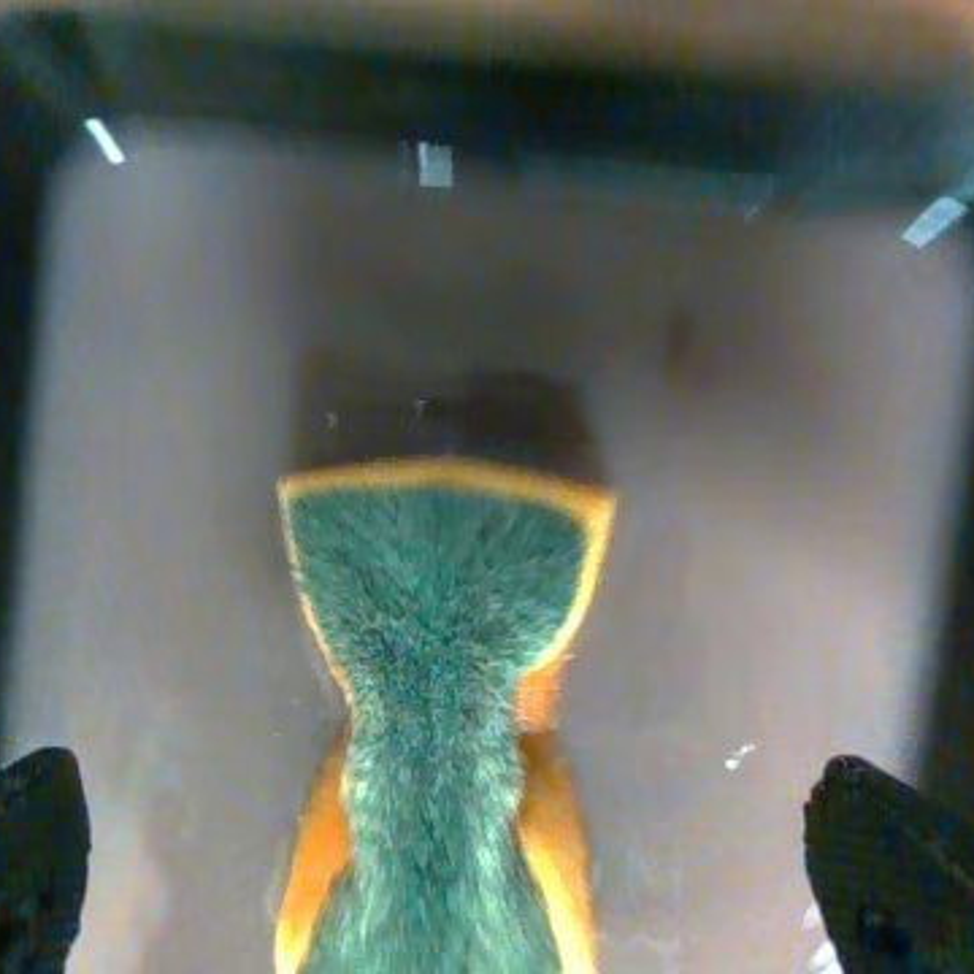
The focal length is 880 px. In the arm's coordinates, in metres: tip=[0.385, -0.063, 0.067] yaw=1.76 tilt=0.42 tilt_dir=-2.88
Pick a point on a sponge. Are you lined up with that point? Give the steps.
Sponge: at (445, 545)
Spot straight below the gripper: (451, 695)
Error right in the picture ≈ -0.002 m
Error up in the picture ≈ 0.024 m
Picture right, in the arm's axes = (cos(yaw), sin(yaw)) = (cos(1.76), sin(1.76)) = (-0.188, 0.982)
Picture up, in the arm's axes = (-sin(yaw), cos(yaw)) = (-0.982, -0.188)
Move = error right × picture right + error up × picture up = -0.002 × (-0.188, 0.982) + 0.024 × (-0.982, -0.188) = (-0.023, -0.006) m
Goal = tip + move = (0.385, -0.063) + (-0.023, -0.006) = (0.362, -0.069) m
Distance to move = √((-0.023)² + (-0.006)²) = 0.024 m
Lined up (within 0.02 m)? 0.024 ≥ 0.02, so no
